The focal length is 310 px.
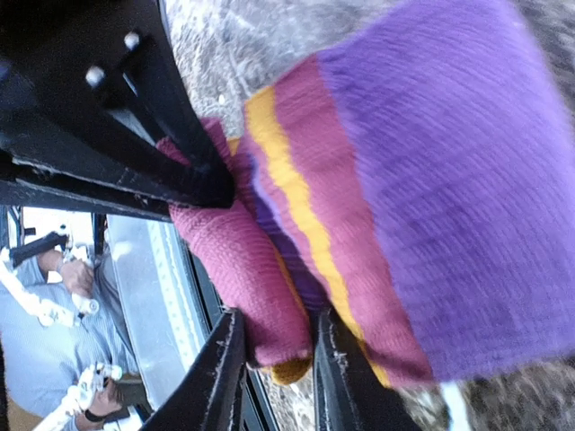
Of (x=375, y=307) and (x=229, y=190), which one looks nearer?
(x=375, y=307)

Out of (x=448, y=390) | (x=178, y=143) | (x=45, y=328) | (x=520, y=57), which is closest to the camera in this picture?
(x=520, y=57)

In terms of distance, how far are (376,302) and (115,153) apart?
0.066m

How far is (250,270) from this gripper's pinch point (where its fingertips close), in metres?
0.018

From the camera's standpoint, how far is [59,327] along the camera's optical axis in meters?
0.738

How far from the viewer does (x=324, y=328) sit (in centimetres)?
6.9

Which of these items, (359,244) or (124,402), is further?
(124,402)

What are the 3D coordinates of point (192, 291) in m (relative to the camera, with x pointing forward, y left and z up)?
(0.194, 0.057, -0.050)

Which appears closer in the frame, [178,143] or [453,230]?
[453,230]

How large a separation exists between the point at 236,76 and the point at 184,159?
0.055 meters

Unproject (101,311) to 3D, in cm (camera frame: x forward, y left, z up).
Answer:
(80.4, 54.2, -29.0)

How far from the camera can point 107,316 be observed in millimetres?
810

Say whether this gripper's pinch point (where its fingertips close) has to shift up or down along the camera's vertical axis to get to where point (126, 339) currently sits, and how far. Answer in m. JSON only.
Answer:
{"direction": "down", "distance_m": 0.344}

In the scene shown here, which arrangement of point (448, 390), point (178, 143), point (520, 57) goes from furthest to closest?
point (178, 143), point (448, 390), point (520, 57)

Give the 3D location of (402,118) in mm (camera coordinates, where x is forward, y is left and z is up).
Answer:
(49, -22, 17)

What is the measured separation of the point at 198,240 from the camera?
0.092m

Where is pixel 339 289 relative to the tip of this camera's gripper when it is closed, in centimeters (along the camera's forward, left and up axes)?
(-1.1, -1.3, 1.3)

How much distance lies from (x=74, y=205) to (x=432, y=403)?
0.379 ft

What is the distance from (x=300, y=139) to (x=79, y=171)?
5.1 centimetres

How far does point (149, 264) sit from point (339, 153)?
0.857 feet

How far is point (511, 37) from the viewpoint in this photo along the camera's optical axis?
4.1 centimetres

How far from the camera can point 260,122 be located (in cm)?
7.2

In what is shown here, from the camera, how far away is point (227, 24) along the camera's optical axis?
129 millimetres

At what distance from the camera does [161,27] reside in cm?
7.9

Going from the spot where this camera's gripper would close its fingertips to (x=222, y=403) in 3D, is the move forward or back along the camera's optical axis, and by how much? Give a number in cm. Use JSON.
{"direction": "back", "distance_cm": 3.1}

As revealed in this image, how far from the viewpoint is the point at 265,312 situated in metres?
0.078
